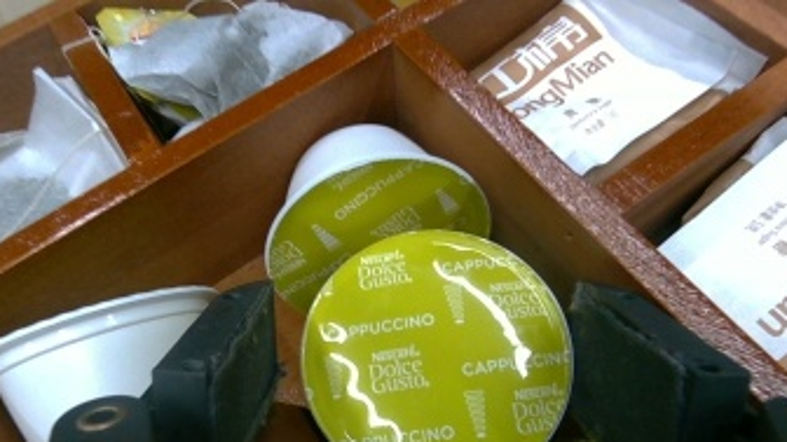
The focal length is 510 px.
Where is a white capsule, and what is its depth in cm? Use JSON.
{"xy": [83, 356], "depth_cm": 9.6}
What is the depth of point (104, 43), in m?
0.128
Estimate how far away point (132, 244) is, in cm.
11.6
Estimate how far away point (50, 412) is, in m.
0.097
